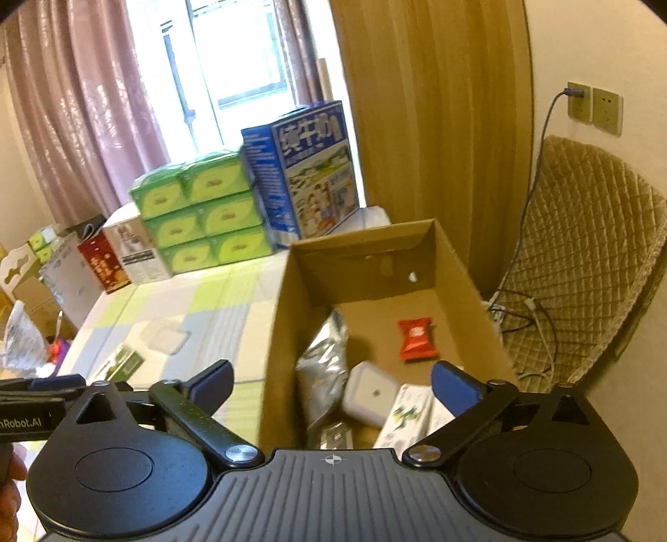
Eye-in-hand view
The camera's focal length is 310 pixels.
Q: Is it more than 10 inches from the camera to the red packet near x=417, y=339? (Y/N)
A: Y
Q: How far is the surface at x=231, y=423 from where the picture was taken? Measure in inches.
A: 15.0 inches
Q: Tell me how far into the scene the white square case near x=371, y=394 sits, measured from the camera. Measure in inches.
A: 13.1 inches
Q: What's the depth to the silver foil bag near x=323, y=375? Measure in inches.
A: 13.7 inches
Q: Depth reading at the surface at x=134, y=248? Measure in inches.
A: 24.8 inches
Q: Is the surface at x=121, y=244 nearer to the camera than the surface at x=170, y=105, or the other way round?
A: the surface at x=121, y=244
